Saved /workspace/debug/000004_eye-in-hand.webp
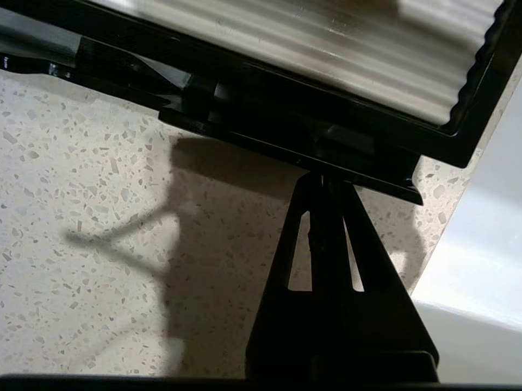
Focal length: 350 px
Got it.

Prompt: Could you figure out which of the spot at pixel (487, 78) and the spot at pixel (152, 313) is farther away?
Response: The spot at pixel (152, 313).

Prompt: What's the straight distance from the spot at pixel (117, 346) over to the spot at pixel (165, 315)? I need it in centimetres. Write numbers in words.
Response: Four centimetres.

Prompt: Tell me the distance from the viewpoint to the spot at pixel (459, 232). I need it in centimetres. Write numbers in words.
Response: Thirty-one centimetres.

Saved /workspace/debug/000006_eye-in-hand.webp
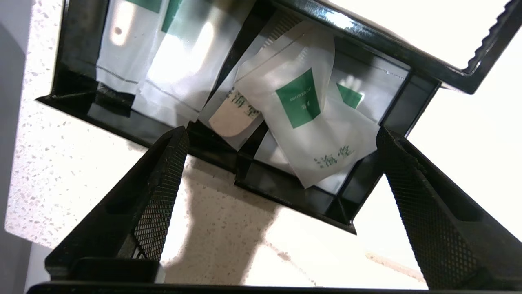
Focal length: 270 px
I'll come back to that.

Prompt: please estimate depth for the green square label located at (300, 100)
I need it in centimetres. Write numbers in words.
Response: Seventeen centimetres.

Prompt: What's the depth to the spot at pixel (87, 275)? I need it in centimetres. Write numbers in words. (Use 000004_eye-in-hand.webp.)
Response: Twenty centimetres.

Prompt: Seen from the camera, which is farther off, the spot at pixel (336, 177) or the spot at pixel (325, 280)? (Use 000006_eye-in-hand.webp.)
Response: The spot at pixel (325, 280).

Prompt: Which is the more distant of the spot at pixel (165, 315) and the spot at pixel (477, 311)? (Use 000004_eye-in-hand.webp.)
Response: The spot at pixel (477, 311).

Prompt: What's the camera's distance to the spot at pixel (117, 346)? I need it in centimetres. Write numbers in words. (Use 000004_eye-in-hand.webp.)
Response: Twenty-one centimetres.

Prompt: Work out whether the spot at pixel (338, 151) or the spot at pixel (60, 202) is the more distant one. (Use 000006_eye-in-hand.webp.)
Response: The spot at pixel (60, 202).

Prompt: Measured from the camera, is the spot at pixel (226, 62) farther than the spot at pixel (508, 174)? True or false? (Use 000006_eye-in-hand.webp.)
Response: False.

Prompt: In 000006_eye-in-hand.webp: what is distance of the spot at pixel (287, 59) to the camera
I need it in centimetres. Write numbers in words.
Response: Seventeen centimetres.

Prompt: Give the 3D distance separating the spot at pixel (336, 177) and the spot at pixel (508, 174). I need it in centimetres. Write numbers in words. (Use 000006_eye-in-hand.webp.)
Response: Fourteen centimetres.

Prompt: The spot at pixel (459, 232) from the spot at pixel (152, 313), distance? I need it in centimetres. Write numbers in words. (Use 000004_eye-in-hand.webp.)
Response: Twenty-seven centimetres.

